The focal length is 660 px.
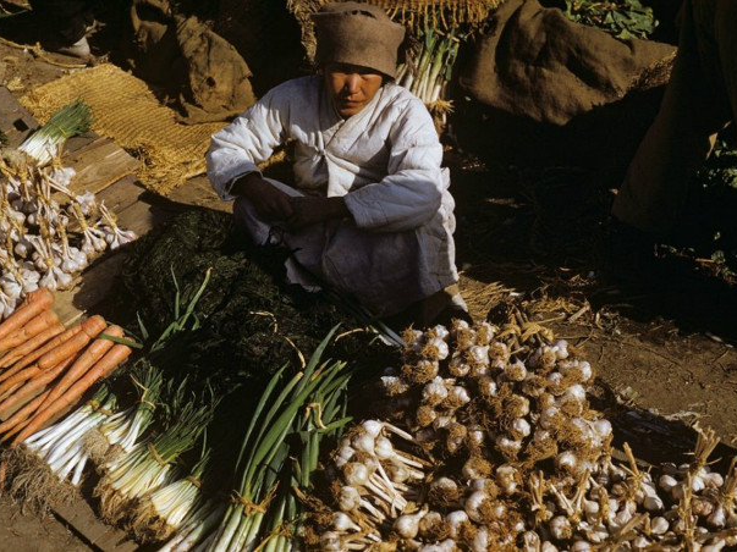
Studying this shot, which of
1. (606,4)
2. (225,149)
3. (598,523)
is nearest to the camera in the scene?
(598,523)

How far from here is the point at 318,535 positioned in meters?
2.57

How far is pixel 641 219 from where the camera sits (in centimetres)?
409

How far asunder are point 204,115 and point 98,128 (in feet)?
2.81

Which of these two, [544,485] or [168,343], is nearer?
[544,485]

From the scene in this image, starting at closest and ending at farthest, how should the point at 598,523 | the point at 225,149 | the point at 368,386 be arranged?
1. the point at 598,523
2. the point at 368,386
3. the point at 225,149

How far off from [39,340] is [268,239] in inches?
54.4

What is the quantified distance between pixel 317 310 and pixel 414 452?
34.4 inches

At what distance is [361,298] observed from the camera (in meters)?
3.69

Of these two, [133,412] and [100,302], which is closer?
[133,412]

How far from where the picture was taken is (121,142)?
17.2 ft

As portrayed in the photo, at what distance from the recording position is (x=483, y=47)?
514 cm

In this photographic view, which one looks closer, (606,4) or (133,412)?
(133,412)

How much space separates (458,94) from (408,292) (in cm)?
242

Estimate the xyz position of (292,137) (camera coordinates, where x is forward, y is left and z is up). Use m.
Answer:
(3.86, 0.44, 0.81)

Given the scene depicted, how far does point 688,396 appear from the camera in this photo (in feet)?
11.5

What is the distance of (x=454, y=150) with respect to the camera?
18.3 ft

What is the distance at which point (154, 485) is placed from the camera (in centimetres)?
298

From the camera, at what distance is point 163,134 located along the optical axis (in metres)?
5.40

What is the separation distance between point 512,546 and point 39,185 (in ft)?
10.8

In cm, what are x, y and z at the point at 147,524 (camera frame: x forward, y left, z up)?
(283, 95, -107)

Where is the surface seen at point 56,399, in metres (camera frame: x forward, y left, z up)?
(3.40, 1.61, -0.64)

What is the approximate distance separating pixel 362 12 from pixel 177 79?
9.96 ft
